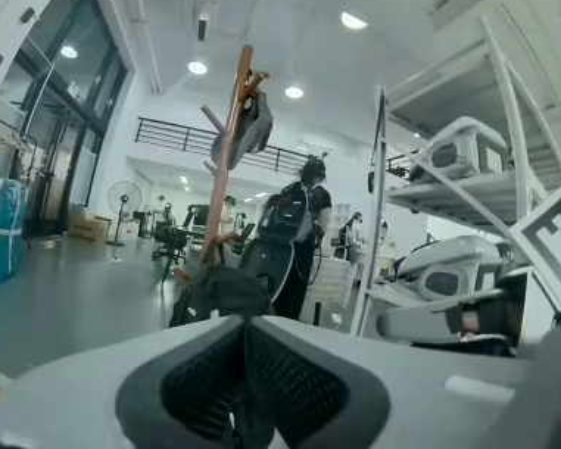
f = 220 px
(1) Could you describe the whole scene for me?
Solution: This is a bright indoor workspace with white walls, ceiling lights and a dark railing along an upper level. A wooden coat stand and a person in dark clothes are near the middle, with a white shelving rack holding pale machine-like objects on the right. On the left are tall dark-framed windows, a standing fan and some cardboard boxes, and more people are visible in the background.
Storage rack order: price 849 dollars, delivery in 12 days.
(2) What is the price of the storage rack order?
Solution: 849 dollars
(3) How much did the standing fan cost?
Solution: The photo doesn't show what the fan cost, so I can't tell.
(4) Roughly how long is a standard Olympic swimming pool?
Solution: 50 metres
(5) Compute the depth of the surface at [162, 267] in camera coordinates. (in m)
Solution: 3.31 m.
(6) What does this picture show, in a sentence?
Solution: It shows a wide-angle view of a large, bright workspace with a coat stand, a white storage rack and several people, seen past a dark gripper in the foreground.
